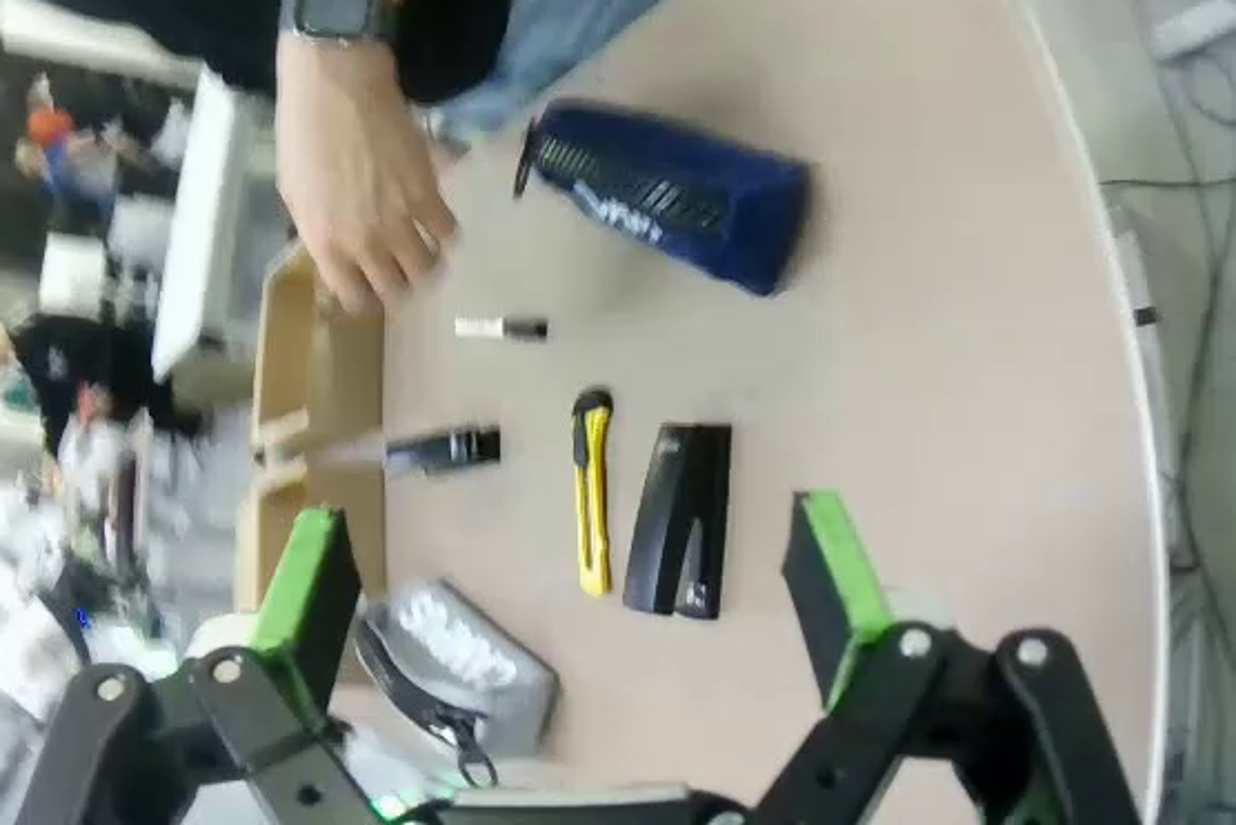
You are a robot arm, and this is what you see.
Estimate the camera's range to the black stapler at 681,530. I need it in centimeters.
44.3 cm
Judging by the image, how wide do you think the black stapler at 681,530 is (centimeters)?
5.1 cm
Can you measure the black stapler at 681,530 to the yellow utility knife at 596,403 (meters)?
0.138 m
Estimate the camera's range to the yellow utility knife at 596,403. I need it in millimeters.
561 mm
